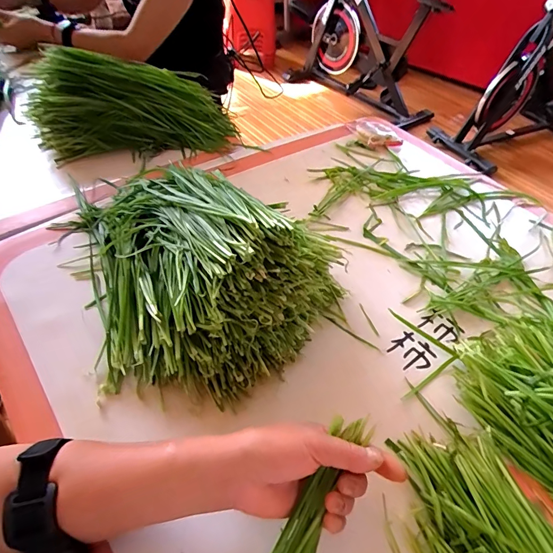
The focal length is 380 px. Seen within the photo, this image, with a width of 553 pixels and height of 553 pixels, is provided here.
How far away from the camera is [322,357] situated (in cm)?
42.3

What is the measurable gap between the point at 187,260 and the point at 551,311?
458 millimetres

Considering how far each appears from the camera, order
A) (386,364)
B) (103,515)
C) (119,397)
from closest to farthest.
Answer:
(103,515) < (119,397) < (386,364)

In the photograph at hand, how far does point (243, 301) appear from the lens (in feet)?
1.194

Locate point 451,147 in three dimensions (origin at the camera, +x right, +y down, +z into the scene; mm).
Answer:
(992, -731, 2163)

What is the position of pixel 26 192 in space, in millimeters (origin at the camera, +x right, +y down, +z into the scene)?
(-465, -155, 711)

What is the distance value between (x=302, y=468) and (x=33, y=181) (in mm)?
708

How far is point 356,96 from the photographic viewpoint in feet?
7.908

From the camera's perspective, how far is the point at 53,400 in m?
0.371

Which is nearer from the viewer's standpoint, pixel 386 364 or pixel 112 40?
pixel 386 364

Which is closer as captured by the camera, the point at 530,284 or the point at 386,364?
the point at 386,364

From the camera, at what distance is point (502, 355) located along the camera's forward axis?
39.2 cm

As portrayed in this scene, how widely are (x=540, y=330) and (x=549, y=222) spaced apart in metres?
0.294

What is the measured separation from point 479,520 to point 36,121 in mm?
765

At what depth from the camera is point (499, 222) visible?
0.615 metres

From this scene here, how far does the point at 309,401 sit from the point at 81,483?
20.9cm

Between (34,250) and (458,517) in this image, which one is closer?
(458,517)

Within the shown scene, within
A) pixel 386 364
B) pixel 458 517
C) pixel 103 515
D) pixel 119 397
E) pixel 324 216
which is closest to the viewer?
pixel 103 515

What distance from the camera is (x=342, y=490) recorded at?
281 mm

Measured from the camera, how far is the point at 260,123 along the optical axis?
2.246 meters

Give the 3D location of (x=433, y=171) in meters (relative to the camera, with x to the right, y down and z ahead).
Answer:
(0.285, -0.190, 0.695)

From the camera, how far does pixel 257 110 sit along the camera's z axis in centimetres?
216.3

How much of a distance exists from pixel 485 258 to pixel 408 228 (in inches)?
4.47
